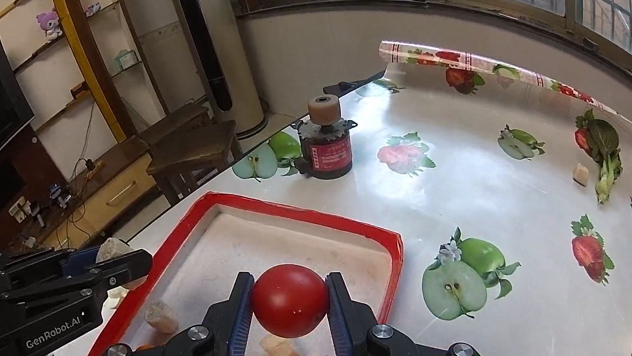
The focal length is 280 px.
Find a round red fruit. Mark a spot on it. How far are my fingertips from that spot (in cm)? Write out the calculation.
Where the fingertips would meet: at (289, 285), depth ≈ 12.9 cm
Round red fruit: at (290, 301), depth ≈ 10.2 cm
Forward = object depth − fingertip depth = 10.2 − 12.9 = -2.7 cm
Right of the fingertips ≈ 0.0 cm
Down from the fingertips ≈ -0.1 cm
Total distance = √(forward² + right² + down²) = √((-2.7)² + 0.0² + (-0.1)²) = 2.7 cm
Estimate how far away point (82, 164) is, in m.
1.568
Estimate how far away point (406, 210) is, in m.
0.259
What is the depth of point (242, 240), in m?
0.271
